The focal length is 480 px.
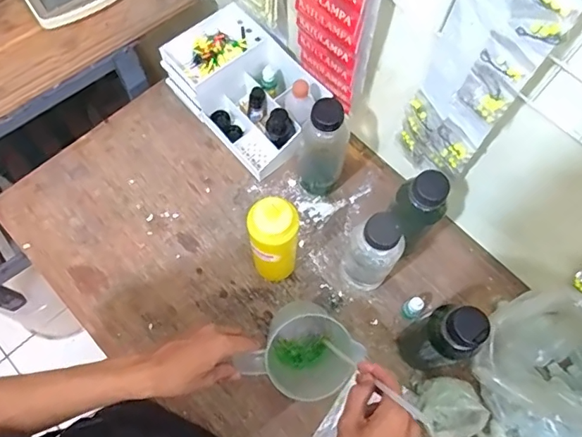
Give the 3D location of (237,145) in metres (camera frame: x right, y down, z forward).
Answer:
(-0.085, -0.115, 0.757)

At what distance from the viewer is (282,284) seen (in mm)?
692

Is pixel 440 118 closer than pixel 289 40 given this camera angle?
Yes

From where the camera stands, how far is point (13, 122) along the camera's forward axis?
0.740 m

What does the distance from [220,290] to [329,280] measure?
157 millimetres

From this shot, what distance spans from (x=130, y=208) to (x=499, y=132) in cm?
51.9

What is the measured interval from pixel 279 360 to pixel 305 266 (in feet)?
0.450

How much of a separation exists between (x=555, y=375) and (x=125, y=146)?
2.306 ft

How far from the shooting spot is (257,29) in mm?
743

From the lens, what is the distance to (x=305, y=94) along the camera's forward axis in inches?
26.09

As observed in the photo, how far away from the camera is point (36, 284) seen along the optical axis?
1288mm

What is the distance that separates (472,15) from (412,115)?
18.3cm

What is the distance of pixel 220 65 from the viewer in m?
0.713

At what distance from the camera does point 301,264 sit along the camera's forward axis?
700mm

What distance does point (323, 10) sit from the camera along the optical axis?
1.774ft

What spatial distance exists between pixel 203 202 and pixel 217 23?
276 millimetres

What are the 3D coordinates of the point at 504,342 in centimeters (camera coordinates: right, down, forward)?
(25.5, 14.8, 57.6)

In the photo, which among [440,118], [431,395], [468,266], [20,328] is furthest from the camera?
[20,328]

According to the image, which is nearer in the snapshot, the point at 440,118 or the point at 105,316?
the point at 440,118

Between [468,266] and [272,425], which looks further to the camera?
[468,266]

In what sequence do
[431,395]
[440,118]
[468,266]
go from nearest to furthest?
[440,118]
[431,395]
[468,266]

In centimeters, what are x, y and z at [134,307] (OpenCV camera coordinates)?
(-21.8, 12.4, 67.1)

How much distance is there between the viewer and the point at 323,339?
0.647 m
